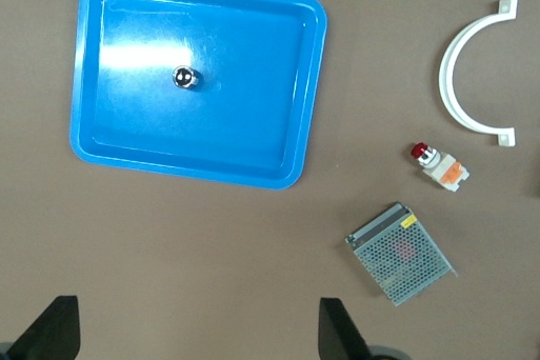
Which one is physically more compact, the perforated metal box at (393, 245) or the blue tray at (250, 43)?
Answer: the perforated metal box
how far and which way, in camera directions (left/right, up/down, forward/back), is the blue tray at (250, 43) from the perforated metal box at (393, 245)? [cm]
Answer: 20.6 cm to the left, 28.7 cm up and 0.8 cm back
